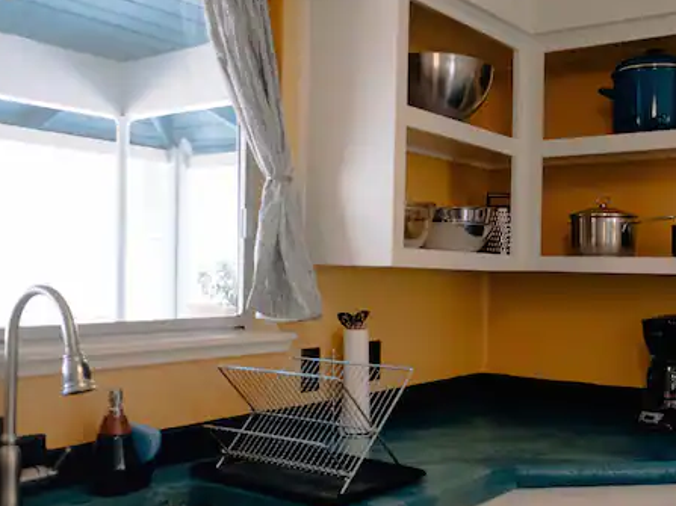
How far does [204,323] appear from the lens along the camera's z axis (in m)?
2.20

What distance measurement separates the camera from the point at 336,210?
2.28 m

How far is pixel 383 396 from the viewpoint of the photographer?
8.40 feet

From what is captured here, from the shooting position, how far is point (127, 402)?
1.96m

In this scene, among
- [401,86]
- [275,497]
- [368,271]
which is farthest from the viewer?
[368,271]

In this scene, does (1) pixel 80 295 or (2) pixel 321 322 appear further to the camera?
(2) pixel 321 322

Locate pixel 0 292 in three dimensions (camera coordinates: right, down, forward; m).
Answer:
(-0.68, 0.08, 1.83)

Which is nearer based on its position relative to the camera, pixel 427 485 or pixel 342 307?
pixel 427 485

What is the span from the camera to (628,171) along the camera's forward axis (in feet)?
9.33

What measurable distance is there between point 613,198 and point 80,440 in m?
1.86

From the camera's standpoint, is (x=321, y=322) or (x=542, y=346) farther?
(x=542, y=346)

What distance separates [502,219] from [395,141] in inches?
25.2

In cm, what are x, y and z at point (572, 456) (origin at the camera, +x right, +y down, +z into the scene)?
(57, 50, 209)

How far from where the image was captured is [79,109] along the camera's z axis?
2002 mm

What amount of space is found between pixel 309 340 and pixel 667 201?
126 cm

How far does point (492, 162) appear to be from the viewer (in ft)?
9.82

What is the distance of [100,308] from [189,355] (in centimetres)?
23

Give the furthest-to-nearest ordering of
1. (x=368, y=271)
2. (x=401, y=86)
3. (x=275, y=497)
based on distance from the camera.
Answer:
(x=368, y=271)
(x=401, y=86)
(x=275, y=497)

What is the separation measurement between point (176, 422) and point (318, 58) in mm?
1007

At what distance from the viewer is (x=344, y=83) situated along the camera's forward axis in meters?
2.28

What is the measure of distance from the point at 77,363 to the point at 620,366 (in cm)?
194

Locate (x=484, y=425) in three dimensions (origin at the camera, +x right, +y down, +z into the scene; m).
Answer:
(0.42, 0.50, 2.49)

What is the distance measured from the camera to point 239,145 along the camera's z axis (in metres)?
2.33
